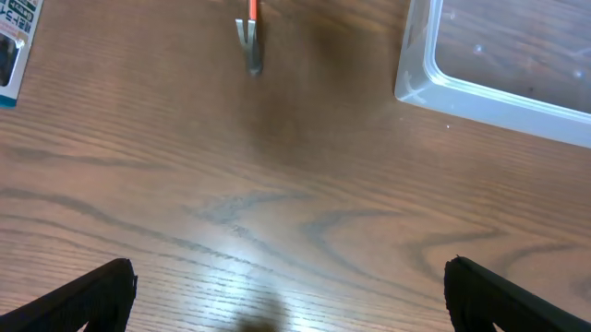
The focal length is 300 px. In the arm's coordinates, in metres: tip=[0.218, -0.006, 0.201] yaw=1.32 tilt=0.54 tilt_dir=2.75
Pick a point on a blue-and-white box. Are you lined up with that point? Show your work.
Blue-and-white box: at (14, 46)
Spot straight below the gripper: (278, 214)
Error right in the picture ≈ -0.254 m
Error up in the picture ≈ 0.158 m
Picture right, in the arm's axes = (cos(yaw), sin(yaw)) = (cos(1.32), sin(1.32)) = (0.248, 0.969)
Picture up, in the arm's axes = (-sin(yaw), cos(yaw)) = (-0.969, 0.248)
Move = error right * picture right + error up * picture up = -0.254 * (0.248, 0.969) + 0.158 * (-0.969, 0.248) = (-0.216, -0.207) m
Goal = tip + move = (0.218, -0.006) + (-0.216, -0.207) = (0.002, -0.213) m
Distance to move = sqrt((-0.216)^2 + (-0.207)^2) = 0.299 m
Lined up (within 0.02 m)? 0.299 >= 0.02, so no
